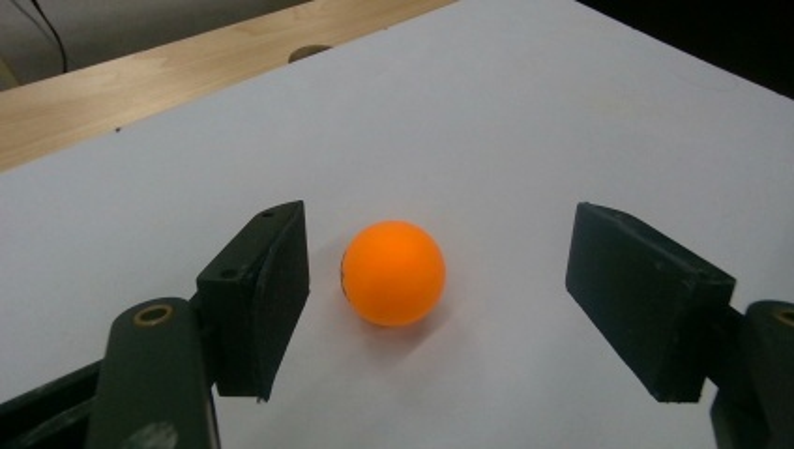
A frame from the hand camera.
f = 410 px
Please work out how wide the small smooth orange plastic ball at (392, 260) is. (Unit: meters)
Around 0.038 meters
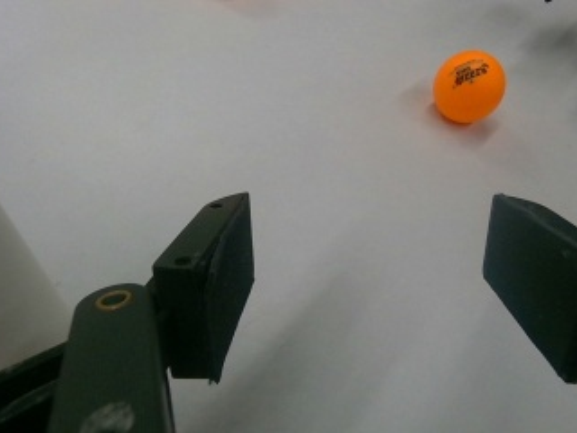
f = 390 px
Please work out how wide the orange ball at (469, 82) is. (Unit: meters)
Around 0.037 meters
